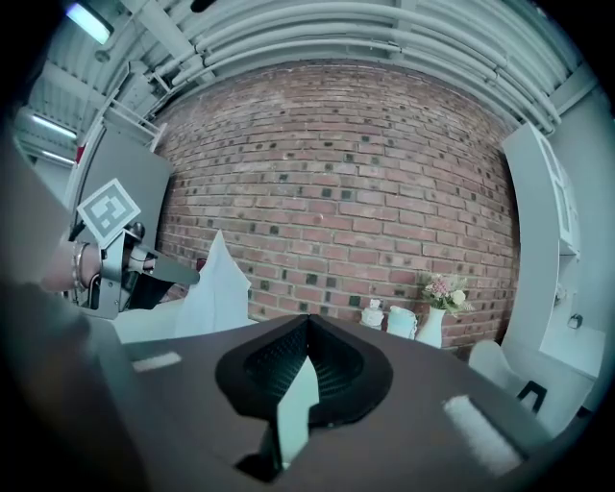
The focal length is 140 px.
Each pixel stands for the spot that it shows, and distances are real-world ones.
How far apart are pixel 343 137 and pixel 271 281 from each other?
0.705 metres

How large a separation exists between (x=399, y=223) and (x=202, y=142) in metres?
1.221

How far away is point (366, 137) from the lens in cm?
54.7

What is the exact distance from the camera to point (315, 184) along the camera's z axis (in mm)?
571

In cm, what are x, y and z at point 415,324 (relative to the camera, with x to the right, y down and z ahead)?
(33.1, 25.1, 35.9)

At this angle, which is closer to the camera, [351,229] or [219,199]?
[351,229]

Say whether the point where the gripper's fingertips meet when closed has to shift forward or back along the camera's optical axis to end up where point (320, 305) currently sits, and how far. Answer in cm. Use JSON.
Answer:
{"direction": "forward", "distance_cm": 43.3}

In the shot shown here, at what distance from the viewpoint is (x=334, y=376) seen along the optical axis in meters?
0.070

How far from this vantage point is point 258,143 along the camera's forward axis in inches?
24.84

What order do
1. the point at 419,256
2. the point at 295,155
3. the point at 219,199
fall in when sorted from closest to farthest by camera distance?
1. the point at 419,256
2. the point at 295,155
3. the point at 219,199

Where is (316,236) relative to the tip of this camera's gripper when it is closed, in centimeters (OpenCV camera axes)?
(3.5, -8.0, 45.2)

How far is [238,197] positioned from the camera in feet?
2.050

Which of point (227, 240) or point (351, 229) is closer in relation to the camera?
point (351, 229)

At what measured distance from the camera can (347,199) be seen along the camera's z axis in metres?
0.548

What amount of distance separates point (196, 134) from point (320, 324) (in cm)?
133.8

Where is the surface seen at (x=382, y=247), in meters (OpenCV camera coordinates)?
(0.279, 0.014, 0.517)

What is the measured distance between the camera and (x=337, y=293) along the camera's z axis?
53.3 cm

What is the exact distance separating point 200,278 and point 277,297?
1.378ft

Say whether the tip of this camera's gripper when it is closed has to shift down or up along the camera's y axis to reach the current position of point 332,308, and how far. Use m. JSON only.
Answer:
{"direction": "down", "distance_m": 0.199}

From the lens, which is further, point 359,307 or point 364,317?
point 359,307

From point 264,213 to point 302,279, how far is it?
1.033 ft

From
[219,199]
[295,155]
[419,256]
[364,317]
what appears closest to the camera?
[364,317]

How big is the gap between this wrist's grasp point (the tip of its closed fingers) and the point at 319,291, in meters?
0.459

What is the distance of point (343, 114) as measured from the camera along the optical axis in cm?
57.0

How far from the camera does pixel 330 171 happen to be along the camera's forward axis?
56.5cm

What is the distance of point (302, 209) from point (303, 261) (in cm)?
20.7

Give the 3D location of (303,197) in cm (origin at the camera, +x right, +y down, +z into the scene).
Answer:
(-2.5, -18.9, 57.6)
